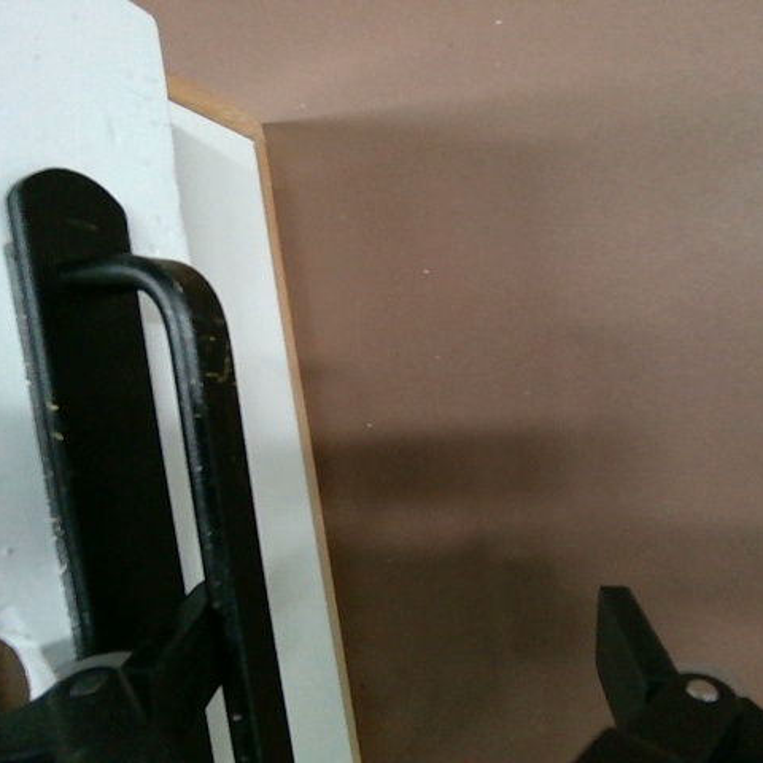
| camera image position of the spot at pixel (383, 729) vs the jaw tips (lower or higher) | Lower |
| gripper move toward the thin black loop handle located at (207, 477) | Left by 42 mm, up by 46 mm, back by 31 mm |
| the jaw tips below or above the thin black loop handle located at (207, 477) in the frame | Below |
